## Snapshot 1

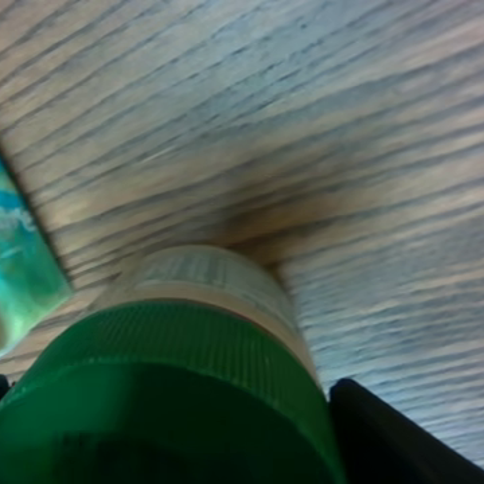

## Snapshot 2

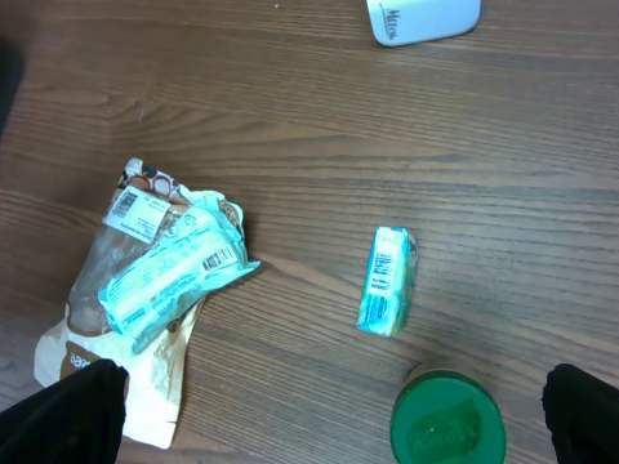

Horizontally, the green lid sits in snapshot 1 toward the left.
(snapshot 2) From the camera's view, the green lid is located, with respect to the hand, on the right.
